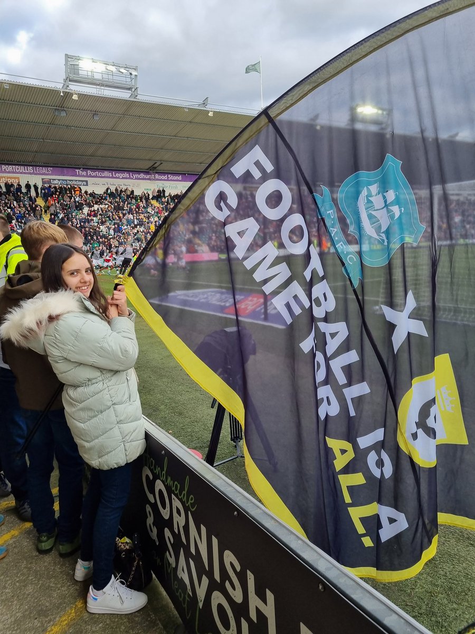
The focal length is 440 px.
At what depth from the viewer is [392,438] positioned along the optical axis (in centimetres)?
127

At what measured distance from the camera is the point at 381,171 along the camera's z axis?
3.94 ft

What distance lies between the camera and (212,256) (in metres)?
1.60

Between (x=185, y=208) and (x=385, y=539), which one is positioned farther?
(x=185, y=208)

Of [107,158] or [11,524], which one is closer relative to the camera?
[11,524]

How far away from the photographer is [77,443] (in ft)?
5.66

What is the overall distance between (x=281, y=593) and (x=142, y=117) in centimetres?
2096

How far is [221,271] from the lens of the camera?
157 cm

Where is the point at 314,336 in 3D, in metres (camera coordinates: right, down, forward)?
(0.24, 0.06, 1.38)

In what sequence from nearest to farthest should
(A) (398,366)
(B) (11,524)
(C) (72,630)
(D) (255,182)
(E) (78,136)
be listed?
(A) (398,366)
(D) (255,182)
(C) (72,630)
(B) (11,524)
(E) (78,136)

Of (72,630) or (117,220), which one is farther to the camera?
(117,220)

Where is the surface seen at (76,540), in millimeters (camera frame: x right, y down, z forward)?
(-824, 1143, 2244)

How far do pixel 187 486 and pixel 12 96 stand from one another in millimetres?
19215

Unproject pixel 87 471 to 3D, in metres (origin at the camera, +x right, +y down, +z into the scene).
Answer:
(-0.82, 0.84, 2.40)

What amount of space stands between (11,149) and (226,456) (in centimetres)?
2254

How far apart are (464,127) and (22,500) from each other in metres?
2.86

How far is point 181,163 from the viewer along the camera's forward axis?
86.8 feet

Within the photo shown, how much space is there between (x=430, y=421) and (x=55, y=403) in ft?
5.17

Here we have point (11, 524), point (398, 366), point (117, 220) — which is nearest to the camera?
point (398, 366)

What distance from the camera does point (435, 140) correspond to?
1.14m

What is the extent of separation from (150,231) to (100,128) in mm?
6758

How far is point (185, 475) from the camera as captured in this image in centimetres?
157

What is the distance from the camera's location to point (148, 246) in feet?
5.69
